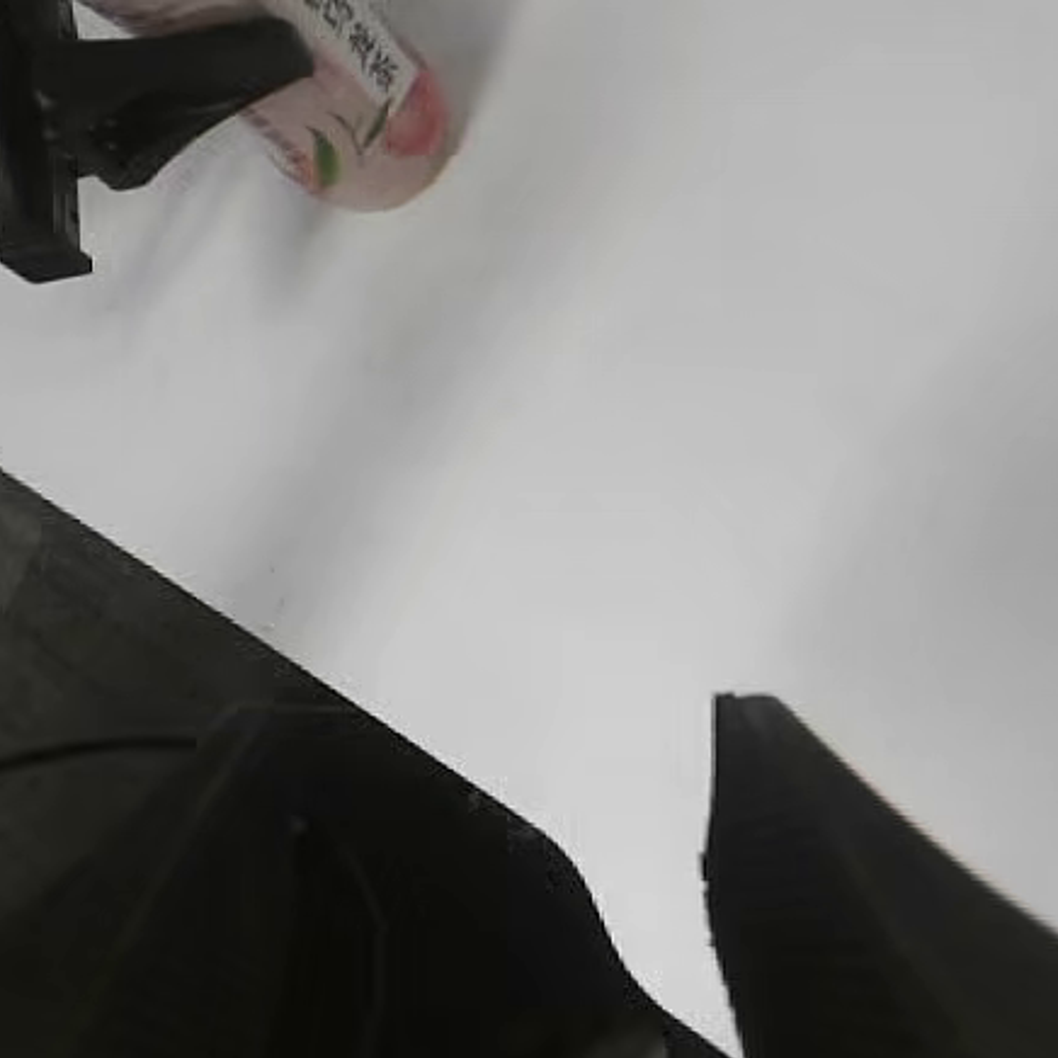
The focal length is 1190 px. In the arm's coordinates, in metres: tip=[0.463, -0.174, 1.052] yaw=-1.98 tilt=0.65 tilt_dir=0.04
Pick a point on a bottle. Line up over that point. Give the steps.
Bottle: pixel (353, 132)
Where the gripper would land: (754, 741)
Gap right in the image ≈ -0.116 m
Gap up in the image ≈ 0.198 m
Image right, in the arm's axes = (cos(yaw), sin(yaw)) = (cos(-1.98), sin(-1.98)) = (-0.398, -0.917)
Image up, in the arm's axes = (-sin(yaw), cos(yaw)) = (0.917, -0.398)
Move = gap right * image right + gap up * image up = -0.116 * (-0.398, -0.917) + 0.198 * (0.917, -0.398) = (0.228, 0.028) m
Goal = tip + move = (0.463, -0.174) + (0.228, 0.028) = (0.691, -0.146) m
Distance to move = sqrt(0.228^2 + 0.028^2) = 0.230 m
Lined up before moving (within 0.02 m)? 0.230 >= 0.02, so no
